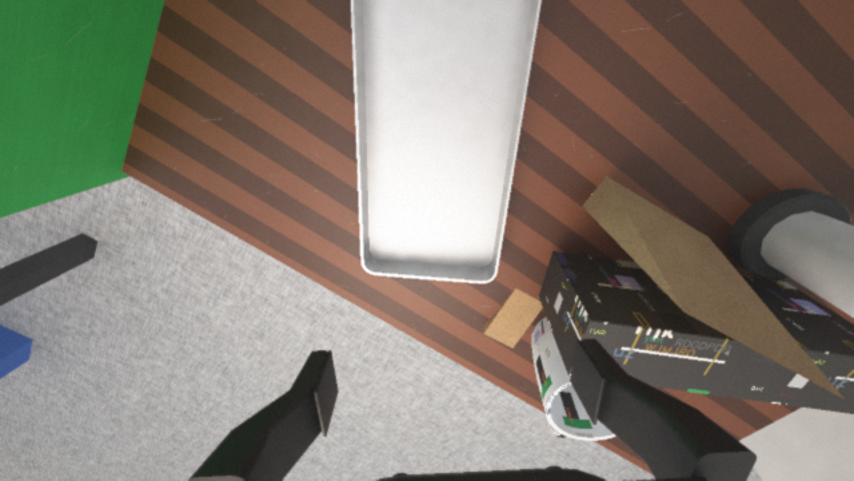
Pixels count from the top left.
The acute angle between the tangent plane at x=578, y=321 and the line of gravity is 0 degrees.
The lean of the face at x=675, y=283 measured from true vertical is 12 degrees.
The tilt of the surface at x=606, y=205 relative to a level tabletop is 90 degrees.
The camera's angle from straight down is 26 degrees.
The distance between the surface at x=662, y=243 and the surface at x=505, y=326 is 19.5cm.
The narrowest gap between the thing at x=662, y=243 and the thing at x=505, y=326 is 11.4cm.
